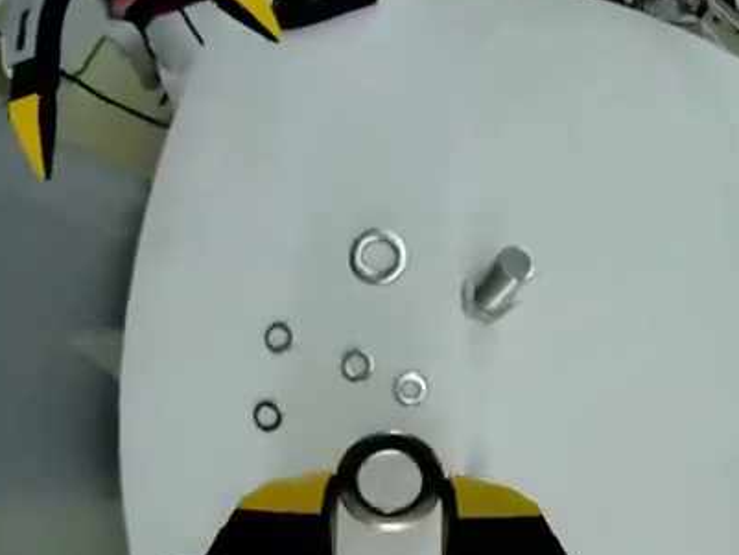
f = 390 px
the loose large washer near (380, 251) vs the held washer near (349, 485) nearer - the held washer
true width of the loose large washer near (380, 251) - 1.4 inches
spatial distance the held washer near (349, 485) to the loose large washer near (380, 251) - 6.0 inches
